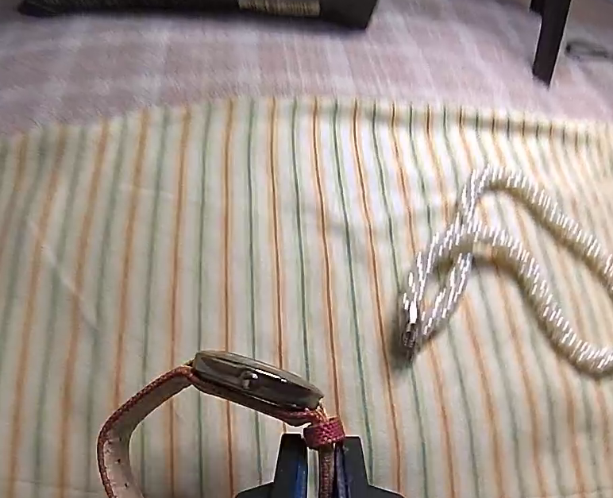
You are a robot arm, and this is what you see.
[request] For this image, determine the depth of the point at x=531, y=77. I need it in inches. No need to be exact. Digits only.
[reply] 11
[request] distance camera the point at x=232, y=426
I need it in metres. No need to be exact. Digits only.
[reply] 0.15
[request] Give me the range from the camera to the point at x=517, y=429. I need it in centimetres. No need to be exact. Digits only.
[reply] 16
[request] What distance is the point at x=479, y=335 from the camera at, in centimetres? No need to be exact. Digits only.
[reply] 18
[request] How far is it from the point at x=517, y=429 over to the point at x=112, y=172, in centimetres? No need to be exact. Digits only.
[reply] 19
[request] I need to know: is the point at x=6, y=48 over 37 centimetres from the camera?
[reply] No.
